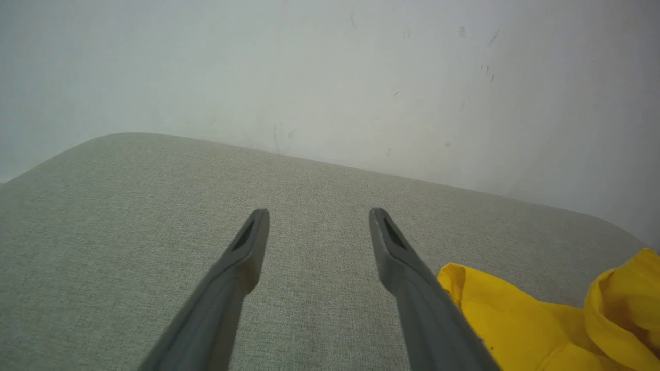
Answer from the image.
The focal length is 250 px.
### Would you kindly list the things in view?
Yellow cloth, grey surface, pale wall, gripper fingers.

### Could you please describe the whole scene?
Two dark gripper fingers reach over a grey, textured surface with rounded far corners. A piece of bright yellow cloth lies bunched up at the lower right. Behind the surface is a pale wall with some small marks on it.

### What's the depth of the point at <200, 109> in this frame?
56.8cm.

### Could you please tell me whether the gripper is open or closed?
It is open.

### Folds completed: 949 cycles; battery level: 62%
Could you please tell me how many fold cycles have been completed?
949 fold cycles have been completed.

